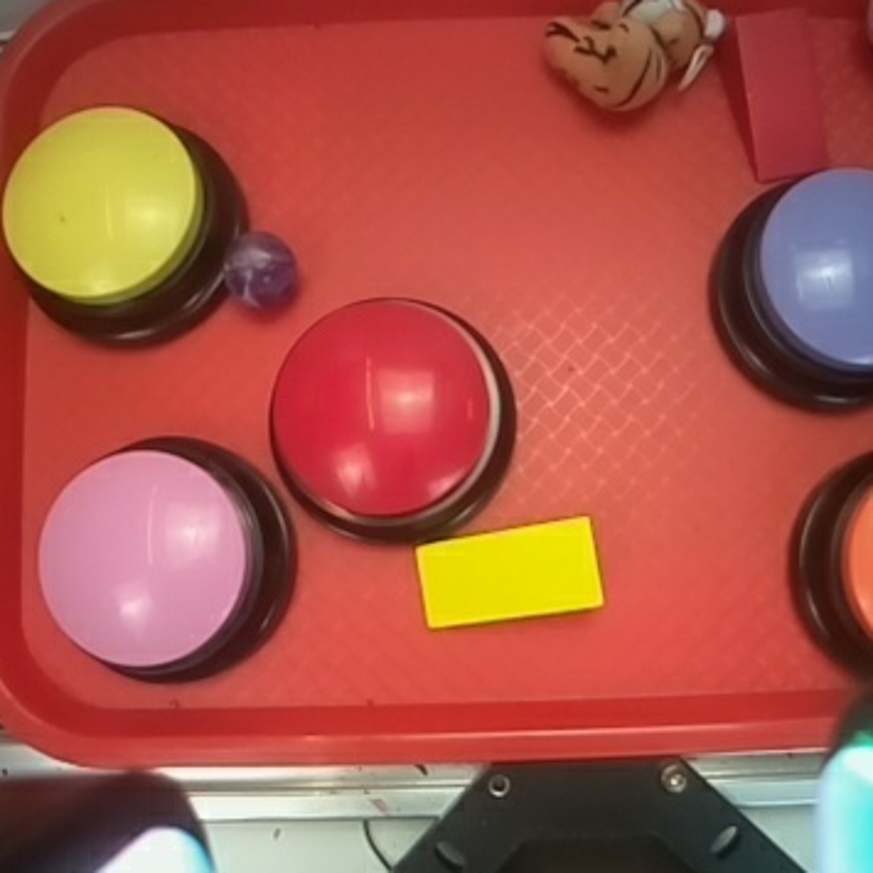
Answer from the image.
### Not the length, the width: how wide is the ball at column 259, row 266, in cm? Digits only.
2.6

